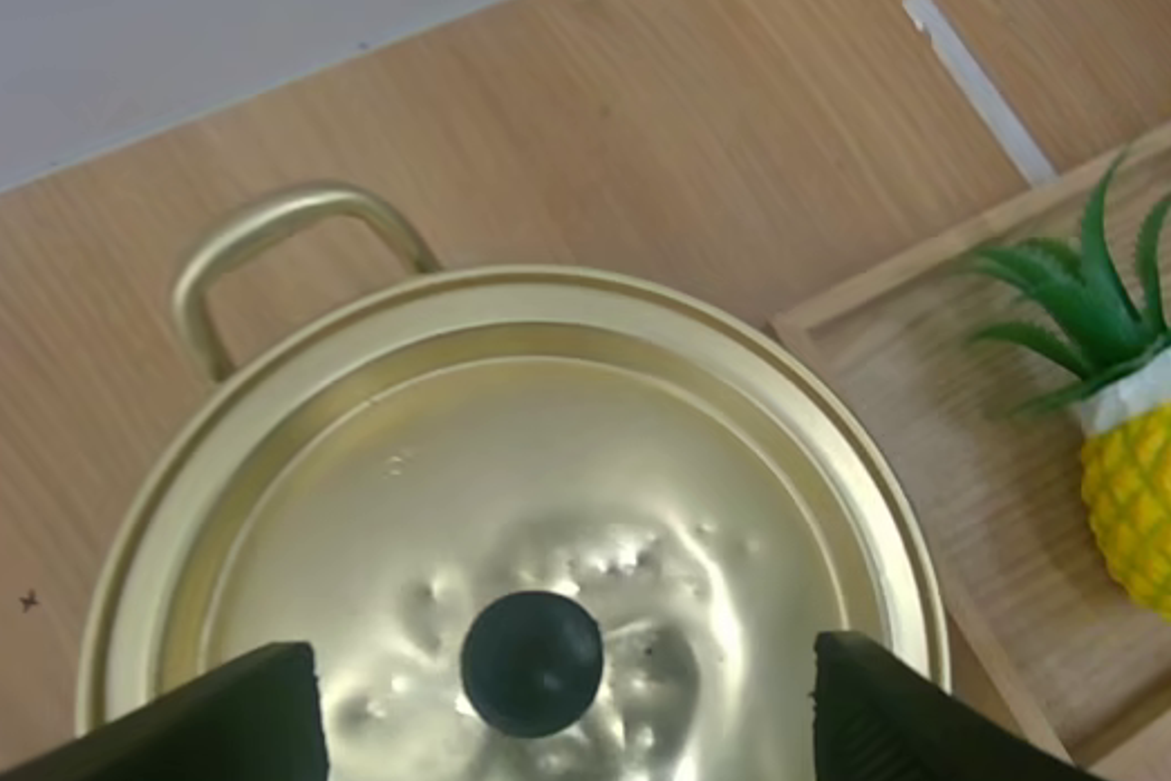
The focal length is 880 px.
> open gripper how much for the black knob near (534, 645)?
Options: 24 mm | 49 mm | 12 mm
24 mm
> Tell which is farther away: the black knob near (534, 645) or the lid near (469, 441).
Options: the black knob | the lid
the lid
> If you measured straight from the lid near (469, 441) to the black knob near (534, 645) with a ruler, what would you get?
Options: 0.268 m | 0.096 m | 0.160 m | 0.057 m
0.057 m
